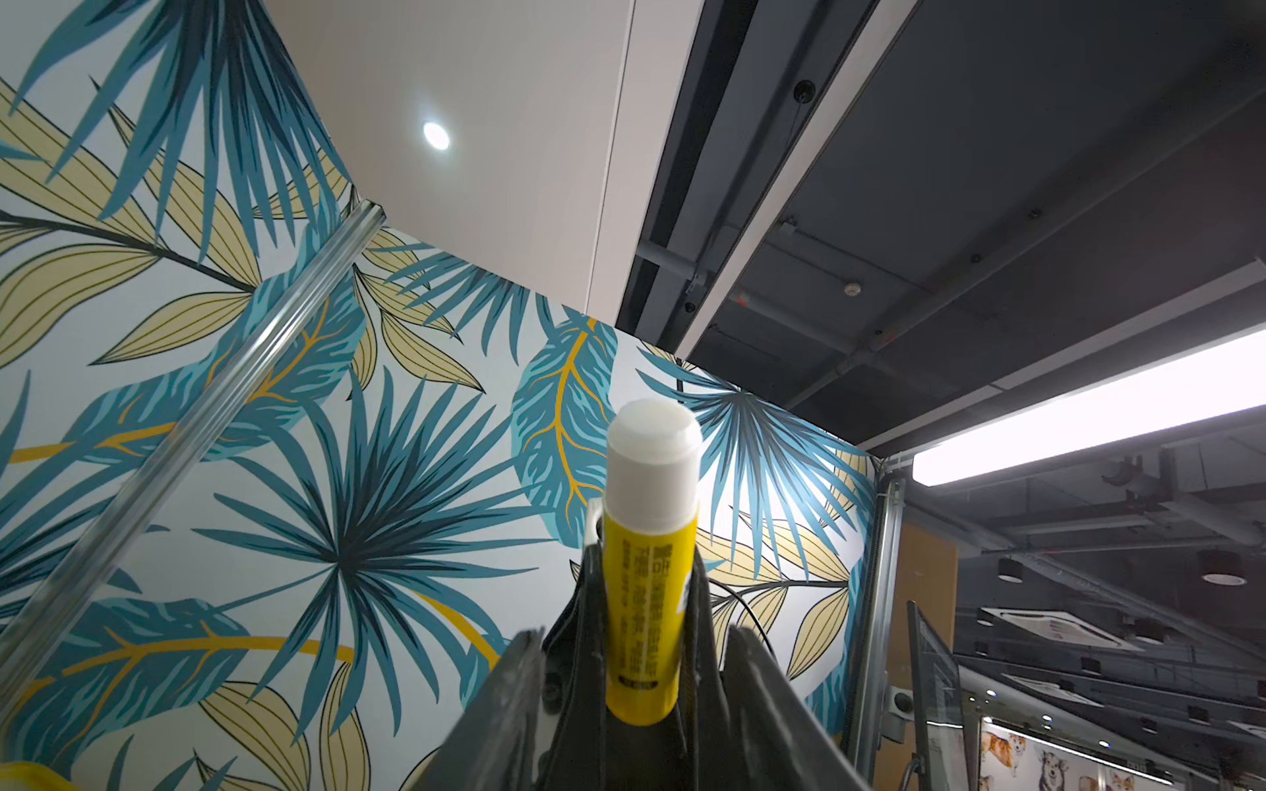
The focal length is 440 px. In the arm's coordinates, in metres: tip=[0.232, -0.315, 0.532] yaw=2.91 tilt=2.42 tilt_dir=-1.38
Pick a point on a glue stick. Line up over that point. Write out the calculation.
Glue stick: pixel (653, 435)
Going straight down, the gripper lands at: (631, 644)
Gap right in the picture: about -0.008 m (measured in the arm's xy plane; from this camera angle, the point appears right of the landing spot)
Gap up in the picture: about -0.016 m (measured in the arm's xy plane; from this camera angle, the point appears above the landing spot)
Picture right, in the arm's axes = (cos(yaw), sin(yaw)) = (cos(2.91), sin(2.91)) = (-0.973, 0.230)
Picture up, in the arm's axes = (-sin(yaw), cos(yaw)) = (-0.230, -0.973)
Move = gap right * picture right + gap up * picture up = -0.008 * (-0.973, 0.230) + (-0.016) * (-0.230, -0.973) = (0.011, 0.014) m
New position = tip + move = (0.232, -0.315) + (0.011, 0.014) = (0.243, -0.301) m
Distance to move = sqrt(0.011^2 + 0.014^2) = 0.018 m
Lined up before the move (within 0.02 m)? 0.018 < 0.02, so yes
